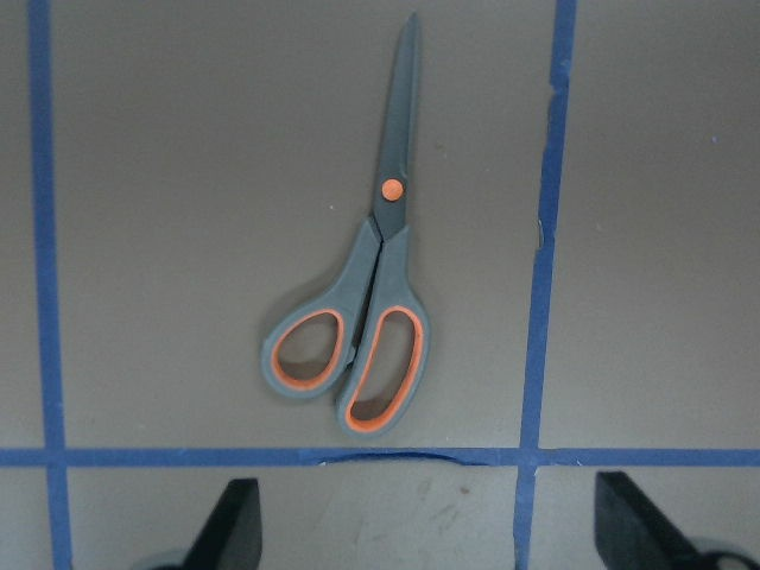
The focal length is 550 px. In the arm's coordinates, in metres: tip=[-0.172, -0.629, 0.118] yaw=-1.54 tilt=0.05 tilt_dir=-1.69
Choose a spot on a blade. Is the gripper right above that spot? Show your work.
Blade: at (388, 214)
Going straight down, the gripper lands at: (396, 373)
Gap right in the image ≈ -0.004 m
Gap up in the image ≈ 0.080 m
Image right, in the arm's axes = (cos(yaw), sin(yaw)) = (cos(-1.54), sin(-1.54)) = (0.031, -1.000)
Image up, in the arm's axes = (-sin(yaw), cos(yaw)) = (1.000, 0.031)
Move = gap right × image right + gap up × image up = -0.004 × (0.031, -1.000) + 0.080 × (1.000, 0.031) = (0.080, 0.006) m
New position = tip + move = (-0.172, -0.629) + (0.080, 0.006) = (-0.092, -0.623) m
Distance to move = √(0.080² + 0.006²) = 0.080 m
Lined up (within 0.02 m)? 0.080 ≥ 0.02, so no
